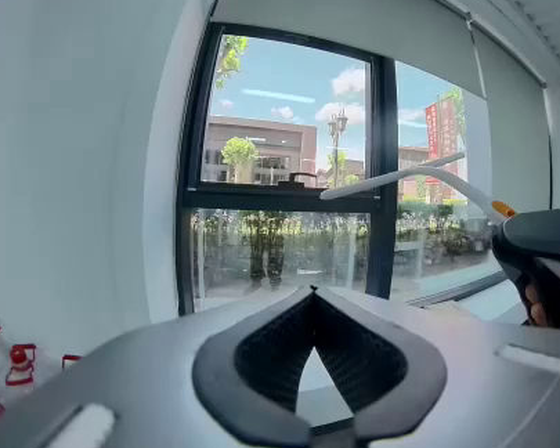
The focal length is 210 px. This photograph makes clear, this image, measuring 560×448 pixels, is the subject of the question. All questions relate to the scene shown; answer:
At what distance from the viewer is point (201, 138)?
2.460ft

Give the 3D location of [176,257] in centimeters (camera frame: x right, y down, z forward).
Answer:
(-38.9, 13.4, 77.4)

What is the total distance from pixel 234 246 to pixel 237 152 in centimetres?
38.7

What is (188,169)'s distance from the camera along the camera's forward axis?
0.751 meters

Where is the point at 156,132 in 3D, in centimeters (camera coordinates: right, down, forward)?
(-35.1, -24.0, 51.6)

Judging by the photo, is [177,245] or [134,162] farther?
[177,245]

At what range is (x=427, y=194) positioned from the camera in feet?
3.082

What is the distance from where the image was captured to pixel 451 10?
0.669m

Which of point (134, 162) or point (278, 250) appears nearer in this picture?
point (134, 162)

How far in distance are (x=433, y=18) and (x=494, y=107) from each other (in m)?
0.766

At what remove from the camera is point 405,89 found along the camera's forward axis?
2.661 ft

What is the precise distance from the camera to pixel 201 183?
30.85 inches

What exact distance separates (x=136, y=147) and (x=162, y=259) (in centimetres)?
34.8

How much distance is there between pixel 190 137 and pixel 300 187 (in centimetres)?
47.7

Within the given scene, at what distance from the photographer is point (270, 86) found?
779mm

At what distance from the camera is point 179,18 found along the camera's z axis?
42.4 centimetres

